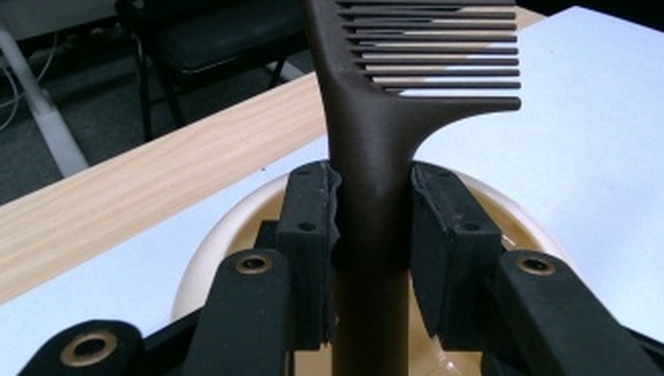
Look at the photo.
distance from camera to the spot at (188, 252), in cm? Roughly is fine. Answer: Around 23 cm.
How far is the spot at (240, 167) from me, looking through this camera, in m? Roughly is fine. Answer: Around 0.31 m.
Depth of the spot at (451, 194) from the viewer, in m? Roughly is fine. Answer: Around 0.09 m.
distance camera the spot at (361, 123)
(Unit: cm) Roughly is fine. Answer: Around 10 cm.
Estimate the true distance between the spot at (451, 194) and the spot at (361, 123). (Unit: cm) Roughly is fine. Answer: Around 3 cm.
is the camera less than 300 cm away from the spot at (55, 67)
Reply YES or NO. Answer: YES.
